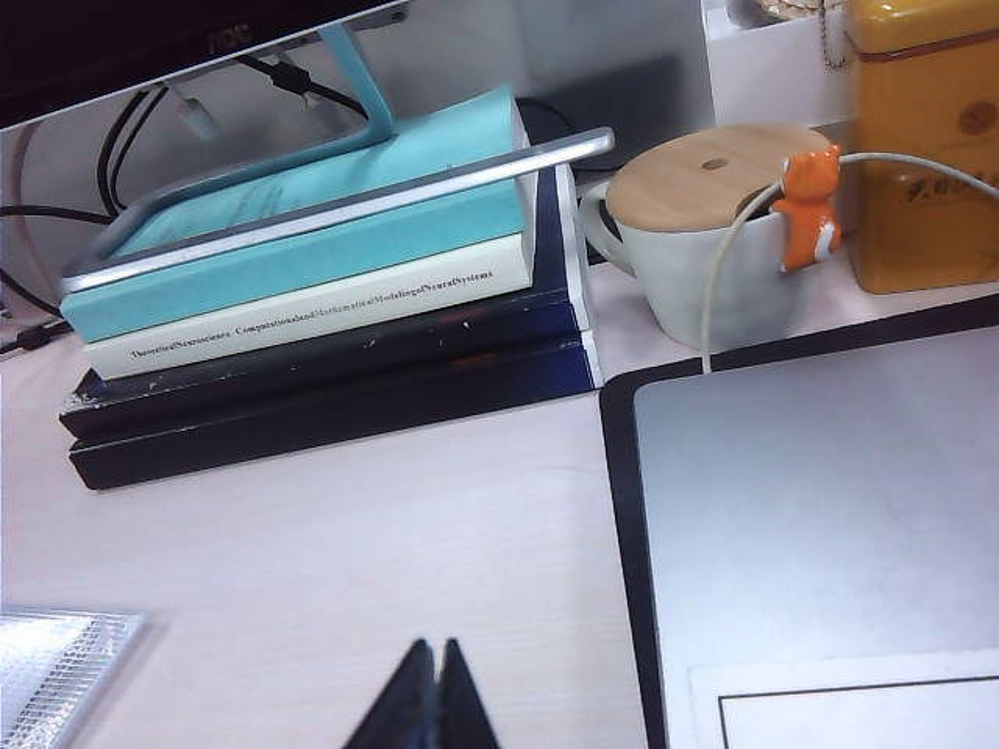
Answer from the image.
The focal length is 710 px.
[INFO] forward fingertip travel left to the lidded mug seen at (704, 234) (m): 0.226
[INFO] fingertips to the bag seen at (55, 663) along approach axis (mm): 123
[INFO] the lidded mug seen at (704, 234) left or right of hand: right
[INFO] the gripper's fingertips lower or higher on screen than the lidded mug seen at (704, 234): lower
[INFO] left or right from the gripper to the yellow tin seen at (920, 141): right
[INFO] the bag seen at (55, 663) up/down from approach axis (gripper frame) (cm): 17.7 down
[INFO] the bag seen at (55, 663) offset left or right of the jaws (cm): 18.3 left
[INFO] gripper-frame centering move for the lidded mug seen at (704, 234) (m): 0.087 right and 0.026 down
